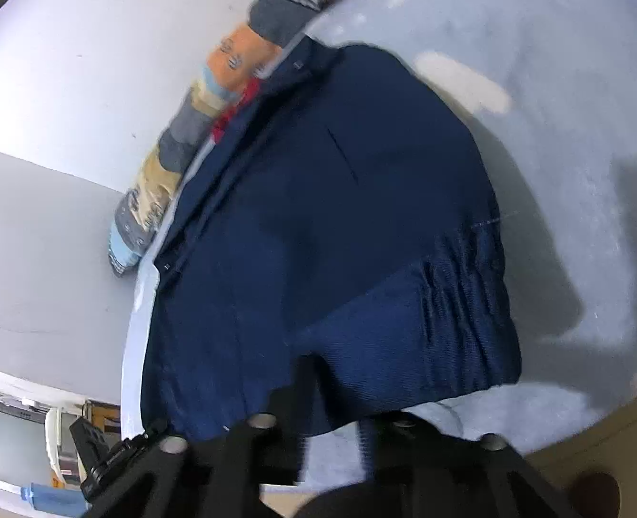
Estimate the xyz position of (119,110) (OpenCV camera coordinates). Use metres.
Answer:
(-0.866, -0.672, 0.938)

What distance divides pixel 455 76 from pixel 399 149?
79 millimetres

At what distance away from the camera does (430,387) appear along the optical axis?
3.72 inches

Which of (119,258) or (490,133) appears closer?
(490,133)

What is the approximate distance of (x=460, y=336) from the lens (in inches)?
3.69

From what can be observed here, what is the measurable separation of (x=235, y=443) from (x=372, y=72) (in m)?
0.28

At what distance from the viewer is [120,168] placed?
3.800ft

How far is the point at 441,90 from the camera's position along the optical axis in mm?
173

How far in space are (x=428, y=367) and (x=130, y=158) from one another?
150.4cm

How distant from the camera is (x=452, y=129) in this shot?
0.490 feet

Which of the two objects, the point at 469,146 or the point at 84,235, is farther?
the point at 84,235

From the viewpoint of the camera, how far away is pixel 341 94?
0.803ft

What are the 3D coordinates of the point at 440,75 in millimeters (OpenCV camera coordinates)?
(89, -142, 175)

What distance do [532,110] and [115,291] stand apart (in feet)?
4.32

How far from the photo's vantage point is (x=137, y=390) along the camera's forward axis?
0.52m

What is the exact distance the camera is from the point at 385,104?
19.7cm

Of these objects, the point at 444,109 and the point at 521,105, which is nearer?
the point at 521,105
